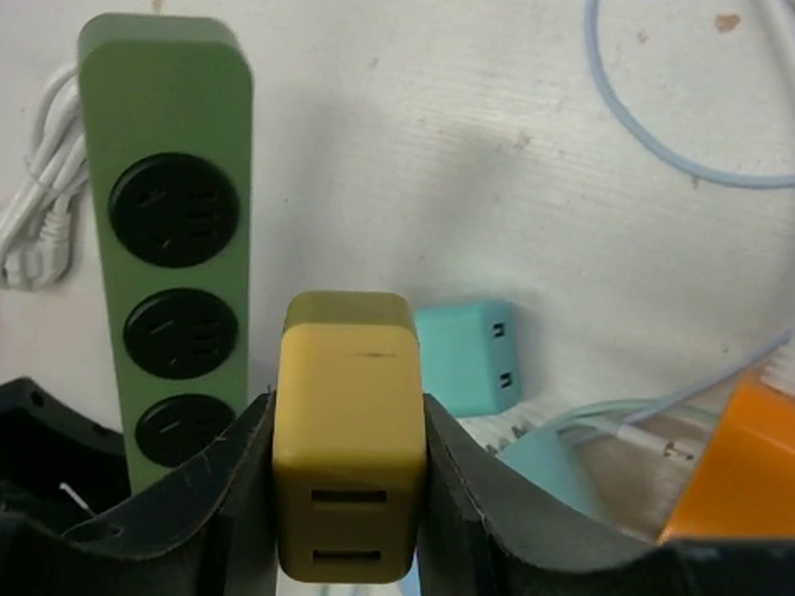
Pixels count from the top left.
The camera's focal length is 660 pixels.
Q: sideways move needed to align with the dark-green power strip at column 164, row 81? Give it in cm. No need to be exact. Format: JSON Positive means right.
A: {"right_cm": -5}
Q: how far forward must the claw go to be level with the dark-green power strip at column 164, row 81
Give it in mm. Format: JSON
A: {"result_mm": 72}
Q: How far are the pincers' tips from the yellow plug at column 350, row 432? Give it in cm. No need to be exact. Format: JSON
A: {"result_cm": 4}
